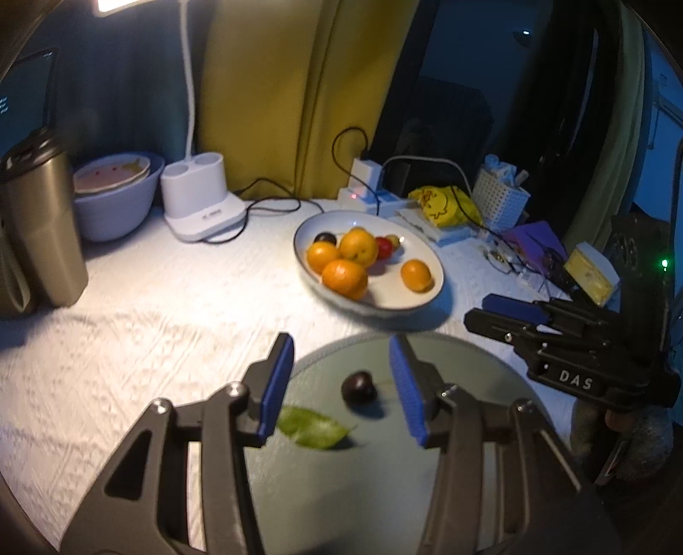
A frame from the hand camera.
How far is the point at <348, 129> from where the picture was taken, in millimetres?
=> Around 350 mm.
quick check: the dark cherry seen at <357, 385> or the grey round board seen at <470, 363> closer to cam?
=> Pretty sure it's the dark cherry.
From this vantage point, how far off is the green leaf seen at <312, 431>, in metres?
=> Estimated at 0.16 m.
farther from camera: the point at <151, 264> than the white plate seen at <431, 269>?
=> No
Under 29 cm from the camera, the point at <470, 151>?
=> No
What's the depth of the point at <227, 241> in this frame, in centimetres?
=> I'd say 29 cm.
